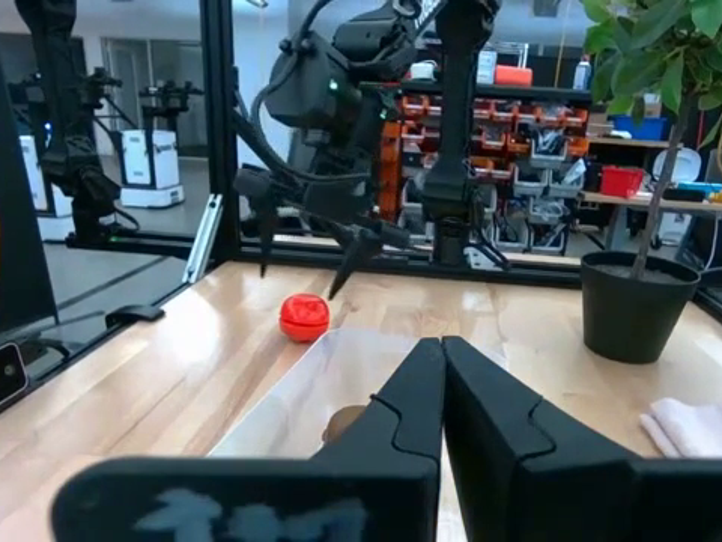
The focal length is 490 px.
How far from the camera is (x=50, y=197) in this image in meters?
3.454

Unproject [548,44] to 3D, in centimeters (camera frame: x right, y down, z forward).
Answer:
(152.6, -184.4, 384.7)

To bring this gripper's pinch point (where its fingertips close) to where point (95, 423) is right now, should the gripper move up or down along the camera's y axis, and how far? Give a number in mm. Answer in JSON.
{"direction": "down", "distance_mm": 101}

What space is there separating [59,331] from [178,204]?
97.70 inches

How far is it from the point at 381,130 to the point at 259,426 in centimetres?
29.5

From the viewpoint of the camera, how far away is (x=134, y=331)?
21.58 inches

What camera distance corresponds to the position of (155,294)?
0.656 metres

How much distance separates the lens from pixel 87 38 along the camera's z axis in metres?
4.835

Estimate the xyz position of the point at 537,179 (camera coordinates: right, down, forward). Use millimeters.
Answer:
(810, -417, 2175)

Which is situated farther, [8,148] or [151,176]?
[151,176]

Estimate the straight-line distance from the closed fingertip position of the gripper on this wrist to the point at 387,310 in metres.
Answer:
0.514

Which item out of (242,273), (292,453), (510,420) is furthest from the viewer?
(242,273)

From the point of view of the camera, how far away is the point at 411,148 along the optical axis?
2.381m

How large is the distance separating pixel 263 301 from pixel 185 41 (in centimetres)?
493.1

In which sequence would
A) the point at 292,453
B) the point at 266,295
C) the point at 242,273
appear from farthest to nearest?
the point at 242,273 > the point at 266,295 > the point at 292,453

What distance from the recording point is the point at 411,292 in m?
0.688

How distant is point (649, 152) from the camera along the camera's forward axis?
338.0cm

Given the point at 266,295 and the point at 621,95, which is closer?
the point at 621,95

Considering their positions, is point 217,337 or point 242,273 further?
point 242,273

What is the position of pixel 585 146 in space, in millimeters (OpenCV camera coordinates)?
(997, -550, 2087)

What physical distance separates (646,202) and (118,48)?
4.891 m

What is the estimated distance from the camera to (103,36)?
4.810m

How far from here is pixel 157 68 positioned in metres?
4.840

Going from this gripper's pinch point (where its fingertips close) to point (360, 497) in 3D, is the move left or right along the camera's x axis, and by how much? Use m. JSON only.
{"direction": "left", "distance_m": 0.018}

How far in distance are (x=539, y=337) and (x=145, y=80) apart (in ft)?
17.257

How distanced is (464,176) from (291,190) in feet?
1.040

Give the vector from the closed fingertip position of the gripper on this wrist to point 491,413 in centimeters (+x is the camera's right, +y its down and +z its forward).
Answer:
(0.1, 0.1, -4.1)
